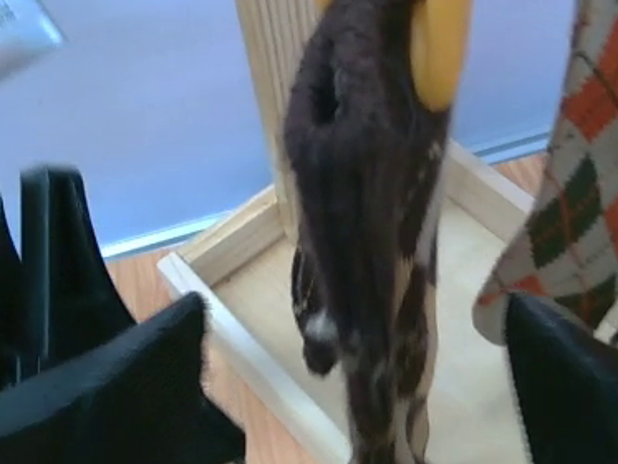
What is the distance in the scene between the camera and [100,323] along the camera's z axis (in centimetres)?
19.2

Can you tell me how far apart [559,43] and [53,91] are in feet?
1.376

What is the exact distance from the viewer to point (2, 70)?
194 millimetres

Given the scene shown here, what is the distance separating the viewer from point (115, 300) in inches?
7.57

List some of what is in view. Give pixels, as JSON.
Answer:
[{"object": "dark sock", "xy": [368, 212]}]

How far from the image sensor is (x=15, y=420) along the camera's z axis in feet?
0.264

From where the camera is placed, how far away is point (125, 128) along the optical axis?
48.4 cm

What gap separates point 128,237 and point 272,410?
0.215 m

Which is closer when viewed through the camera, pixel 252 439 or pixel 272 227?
pixel 252 439

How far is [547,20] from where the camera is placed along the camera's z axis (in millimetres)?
533

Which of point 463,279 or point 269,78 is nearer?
point 269,78

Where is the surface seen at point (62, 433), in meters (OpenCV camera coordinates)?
(-0.031, 0.025, 0.082)

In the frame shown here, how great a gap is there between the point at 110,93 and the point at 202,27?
0.267 ft

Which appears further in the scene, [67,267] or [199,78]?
[199,78]

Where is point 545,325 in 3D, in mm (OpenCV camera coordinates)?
(45, 18, 119)

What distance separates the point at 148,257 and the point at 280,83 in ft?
0.695

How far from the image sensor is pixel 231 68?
469mm

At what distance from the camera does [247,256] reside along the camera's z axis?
497mm
